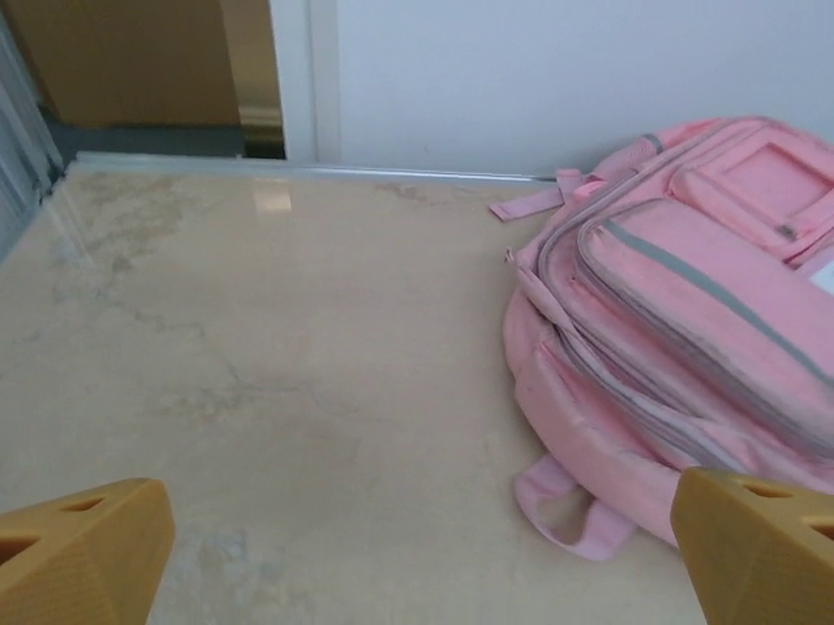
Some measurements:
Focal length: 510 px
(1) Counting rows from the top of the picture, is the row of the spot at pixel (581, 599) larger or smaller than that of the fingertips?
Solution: larger
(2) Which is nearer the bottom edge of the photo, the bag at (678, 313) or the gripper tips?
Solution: the gripper tips
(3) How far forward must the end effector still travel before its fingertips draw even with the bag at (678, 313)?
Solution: 220 mm
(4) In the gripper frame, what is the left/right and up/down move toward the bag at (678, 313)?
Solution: right by 167 mm and down by 71 mm
